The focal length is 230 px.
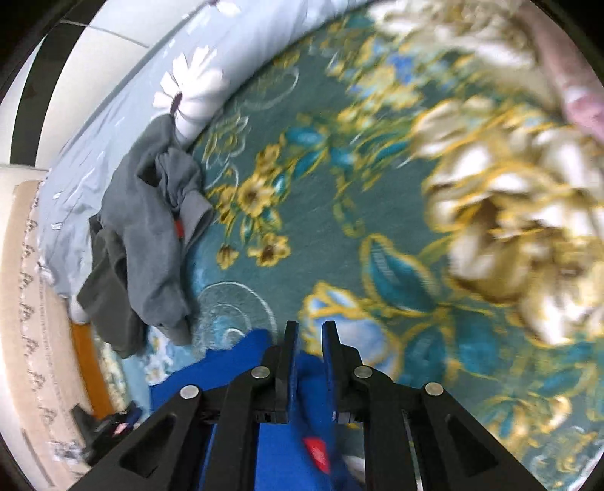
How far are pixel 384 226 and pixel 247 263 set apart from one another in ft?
0.416

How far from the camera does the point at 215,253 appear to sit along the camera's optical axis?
0.771 feet

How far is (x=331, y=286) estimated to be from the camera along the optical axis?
168 mm

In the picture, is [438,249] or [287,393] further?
[438,249]

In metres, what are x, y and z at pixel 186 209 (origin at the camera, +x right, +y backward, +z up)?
(-0.137, -0.234, 0.063)

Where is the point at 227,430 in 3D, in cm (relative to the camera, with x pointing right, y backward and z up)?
(-2.1, -4.8, -4.4)

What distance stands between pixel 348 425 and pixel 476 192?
0.649 ft

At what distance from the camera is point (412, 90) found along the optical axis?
133mm

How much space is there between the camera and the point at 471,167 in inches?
4.59

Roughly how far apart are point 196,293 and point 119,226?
0.196 meters

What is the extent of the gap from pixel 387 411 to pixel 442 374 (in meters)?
0.101

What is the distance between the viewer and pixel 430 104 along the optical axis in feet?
0.416

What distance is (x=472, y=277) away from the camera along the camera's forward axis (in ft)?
0.387

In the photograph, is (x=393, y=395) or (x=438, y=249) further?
(x=438, y=249)

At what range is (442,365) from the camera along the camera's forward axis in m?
0.124

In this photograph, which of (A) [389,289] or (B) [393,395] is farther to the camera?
(A) [389,289]

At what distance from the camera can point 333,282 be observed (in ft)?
0.550
